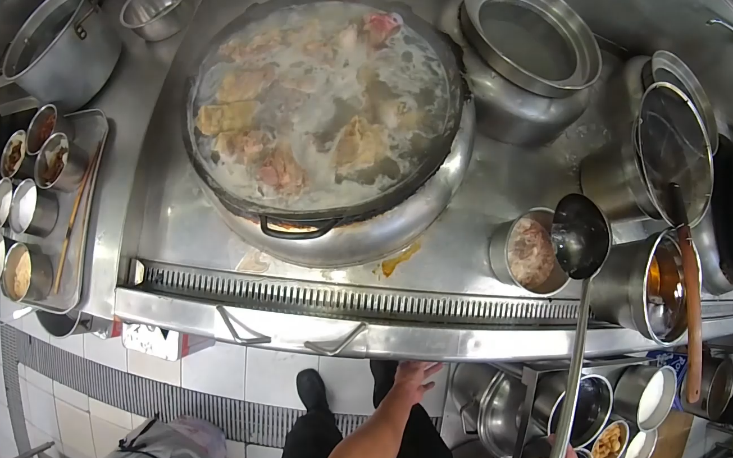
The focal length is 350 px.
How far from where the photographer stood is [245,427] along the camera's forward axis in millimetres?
1234

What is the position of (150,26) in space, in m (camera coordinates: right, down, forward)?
(-0.499, -0.474, 0.582)

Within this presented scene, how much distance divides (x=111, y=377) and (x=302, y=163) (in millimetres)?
1488

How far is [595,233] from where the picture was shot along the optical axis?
1.616 ft

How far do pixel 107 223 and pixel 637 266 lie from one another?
1021mm

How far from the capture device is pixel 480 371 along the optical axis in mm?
978

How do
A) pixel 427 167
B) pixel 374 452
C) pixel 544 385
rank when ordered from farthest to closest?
pixel 544 385 → pixel 427 167 → pixel 374 452

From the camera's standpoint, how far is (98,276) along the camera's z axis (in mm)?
512

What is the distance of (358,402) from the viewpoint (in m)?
1.25

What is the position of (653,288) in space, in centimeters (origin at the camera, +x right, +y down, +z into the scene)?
(62.0, 12.2, 54.8)

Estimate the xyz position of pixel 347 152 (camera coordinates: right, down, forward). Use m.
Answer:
(-0.026, -0.107, 0.477)

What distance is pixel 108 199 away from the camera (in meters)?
0.55

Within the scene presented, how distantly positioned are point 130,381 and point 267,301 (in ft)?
3.83

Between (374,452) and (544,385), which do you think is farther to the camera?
(544,385)

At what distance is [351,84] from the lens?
1.668ft

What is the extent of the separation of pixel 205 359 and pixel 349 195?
1.14 meters

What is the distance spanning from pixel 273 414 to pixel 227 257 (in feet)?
3.32

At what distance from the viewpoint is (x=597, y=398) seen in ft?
1.70

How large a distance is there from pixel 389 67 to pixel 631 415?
2.957ft

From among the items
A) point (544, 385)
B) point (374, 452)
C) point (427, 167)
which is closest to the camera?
point (374, 452)

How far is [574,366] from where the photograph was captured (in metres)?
0.38
